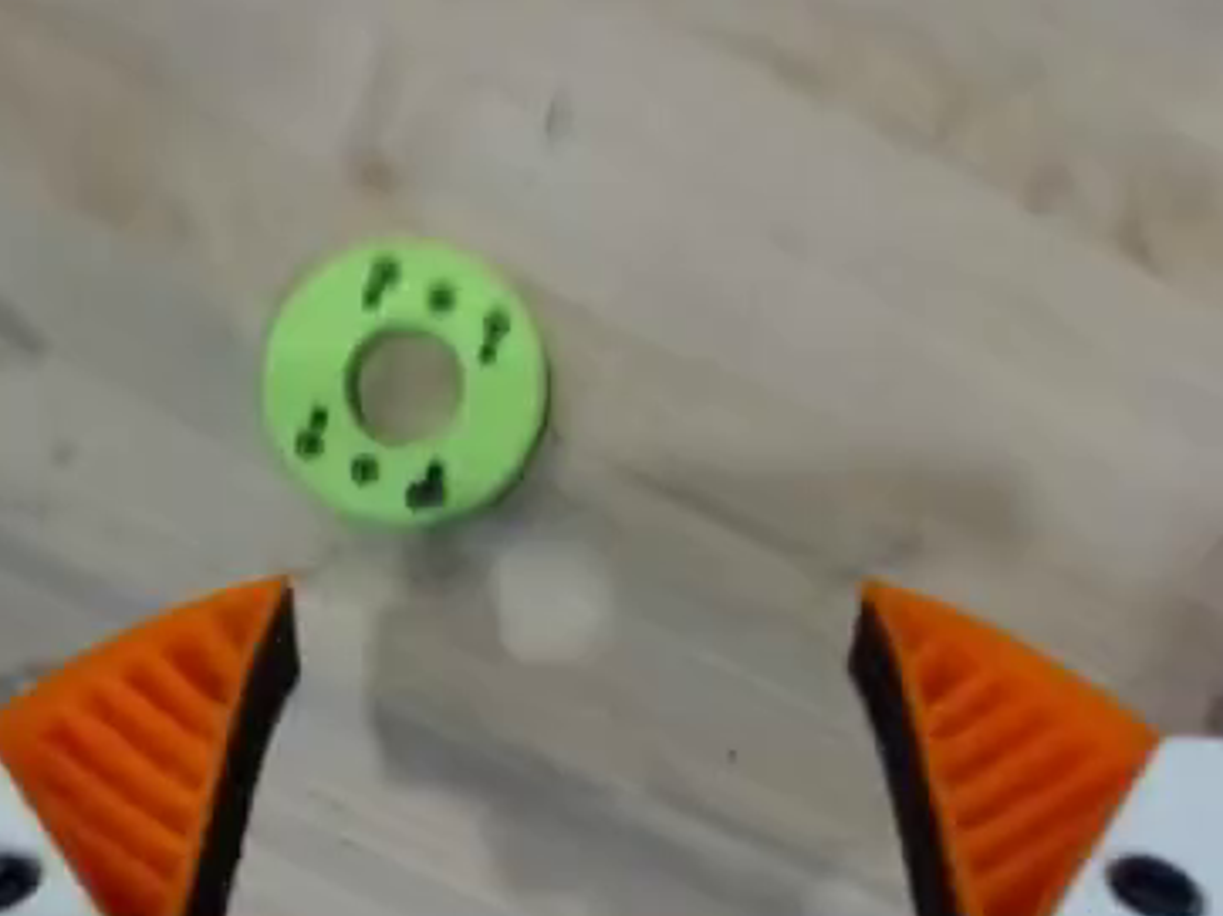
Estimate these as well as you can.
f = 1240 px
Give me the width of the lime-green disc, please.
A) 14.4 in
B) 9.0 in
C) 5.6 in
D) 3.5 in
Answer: D
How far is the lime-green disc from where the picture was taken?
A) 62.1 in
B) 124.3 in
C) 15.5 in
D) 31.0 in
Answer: C
